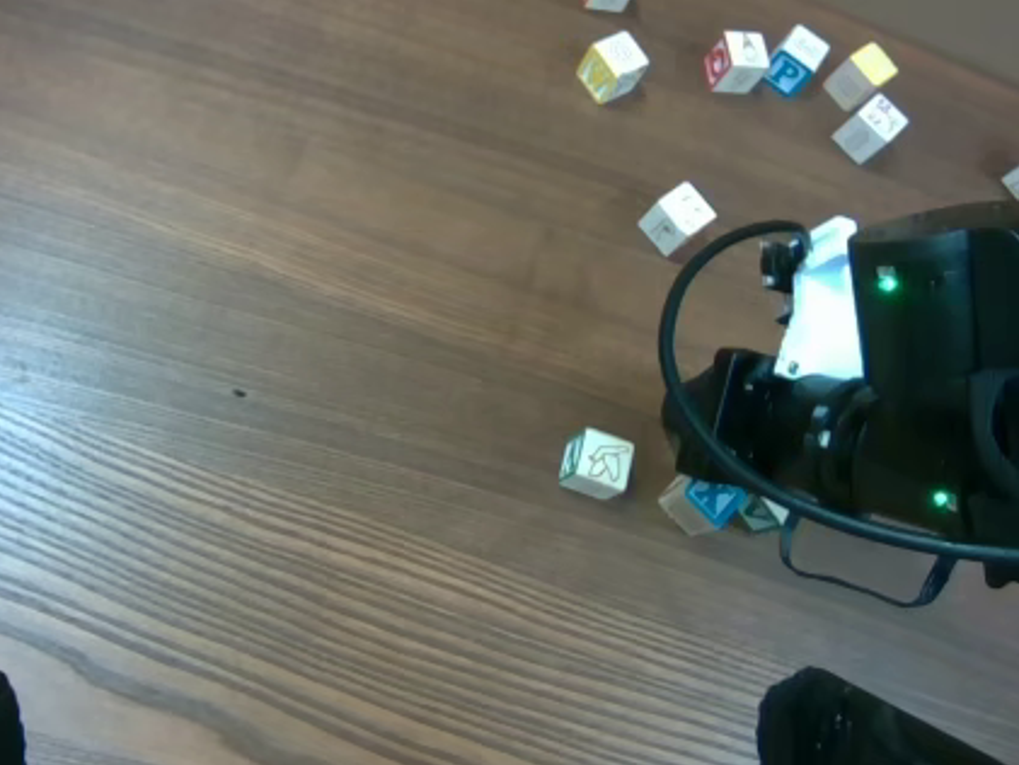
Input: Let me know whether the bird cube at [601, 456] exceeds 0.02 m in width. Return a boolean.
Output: True
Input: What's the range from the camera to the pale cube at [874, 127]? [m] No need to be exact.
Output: 0.55 m.
